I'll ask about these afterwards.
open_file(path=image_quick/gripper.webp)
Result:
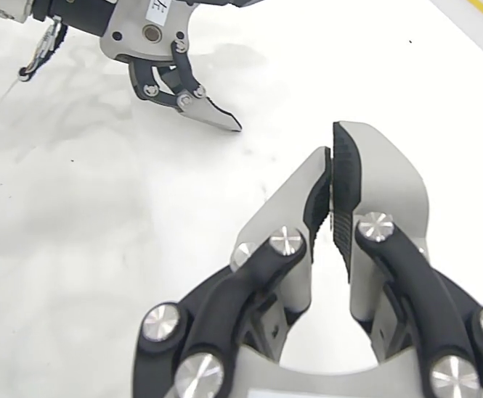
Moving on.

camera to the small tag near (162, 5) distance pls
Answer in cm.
22.9

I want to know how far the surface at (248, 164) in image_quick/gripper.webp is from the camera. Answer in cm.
28.3

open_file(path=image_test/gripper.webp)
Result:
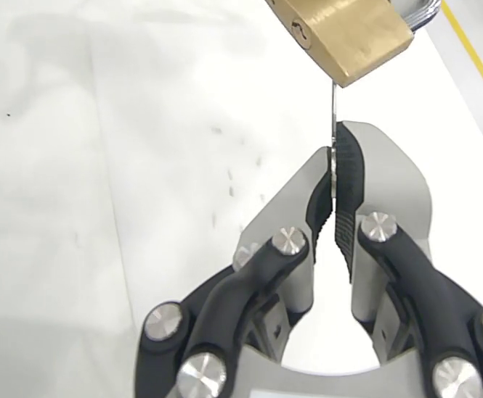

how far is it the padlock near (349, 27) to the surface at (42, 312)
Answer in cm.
22.7

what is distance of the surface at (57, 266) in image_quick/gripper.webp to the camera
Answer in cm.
25.5

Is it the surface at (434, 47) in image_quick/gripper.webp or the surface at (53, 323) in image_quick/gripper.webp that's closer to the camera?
surface at (53, 323) in image_quick/gripper.webp

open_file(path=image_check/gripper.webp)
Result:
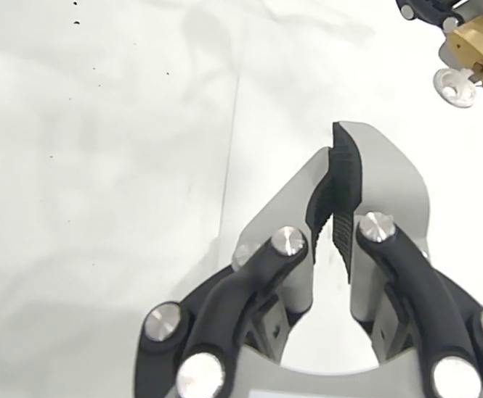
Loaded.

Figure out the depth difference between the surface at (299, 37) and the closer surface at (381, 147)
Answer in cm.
19.2

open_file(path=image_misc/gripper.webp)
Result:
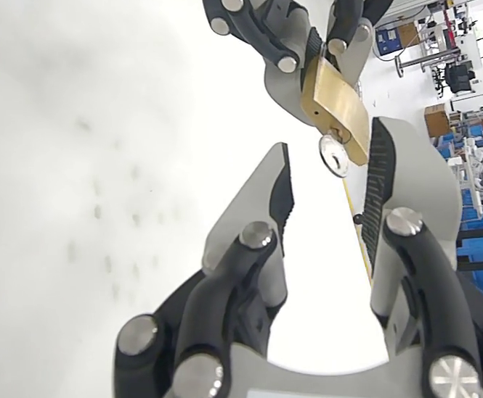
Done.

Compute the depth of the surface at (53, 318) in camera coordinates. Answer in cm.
20.0

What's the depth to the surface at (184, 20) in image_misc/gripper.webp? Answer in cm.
27.7

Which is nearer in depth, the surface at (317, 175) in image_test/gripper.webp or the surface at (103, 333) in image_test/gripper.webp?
surface at (317, 175) in image_test/gripper.webp

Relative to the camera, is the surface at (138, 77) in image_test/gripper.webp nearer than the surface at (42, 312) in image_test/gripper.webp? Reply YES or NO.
NO.

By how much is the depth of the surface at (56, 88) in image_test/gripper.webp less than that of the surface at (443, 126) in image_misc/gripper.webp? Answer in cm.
455.8

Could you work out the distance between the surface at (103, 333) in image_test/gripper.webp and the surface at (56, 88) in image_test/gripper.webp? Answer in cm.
16.4

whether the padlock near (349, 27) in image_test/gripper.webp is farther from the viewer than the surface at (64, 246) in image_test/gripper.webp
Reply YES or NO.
NO.

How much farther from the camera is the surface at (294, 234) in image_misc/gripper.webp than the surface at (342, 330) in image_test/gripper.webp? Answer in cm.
10.1

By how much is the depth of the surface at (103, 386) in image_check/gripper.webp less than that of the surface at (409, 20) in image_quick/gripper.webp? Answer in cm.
15.9

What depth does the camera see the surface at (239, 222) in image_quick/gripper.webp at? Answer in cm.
26.2

